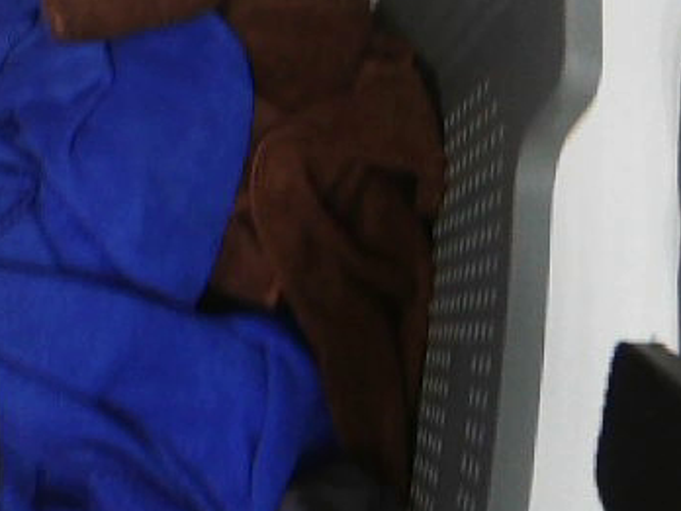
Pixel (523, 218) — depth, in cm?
26.6 cm
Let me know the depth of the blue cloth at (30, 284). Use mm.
329 mm
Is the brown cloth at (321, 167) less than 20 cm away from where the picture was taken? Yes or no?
No
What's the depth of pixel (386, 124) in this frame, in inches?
14.6 in
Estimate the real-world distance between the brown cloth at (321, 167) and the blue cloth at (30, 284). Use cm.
11.6 cm
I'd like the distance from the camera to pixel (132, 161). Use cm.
34.4 cm
